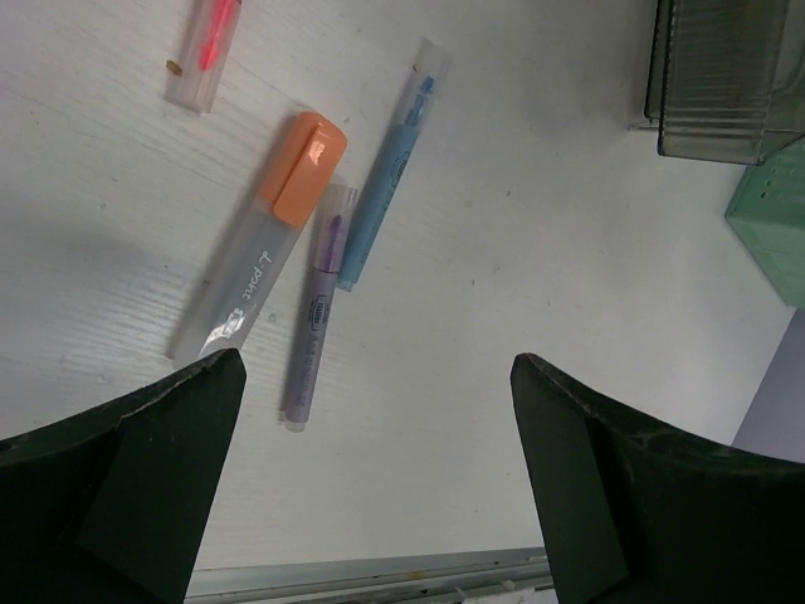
Q1. If the image is covered over from the top downward, is the purple pen located at (x=340, y=200) hidden before the pink pen located at (x=194, y=87)? Format: JSON
A1. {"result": "no"}

Q2. Suppose a hand passes sideways just in front of the lens, blocking the blue pen located at (x=429, y=72) earlier than the pink pen located at (x=194, y=87). From which side, right or left, did it enter? Format: JSON
A2. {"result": "right"}

Q3. Does dragging the pink pen located at (x=194, y=87) rightward take it away from the middle of the image? Format: JSON
A3. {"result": "no"}

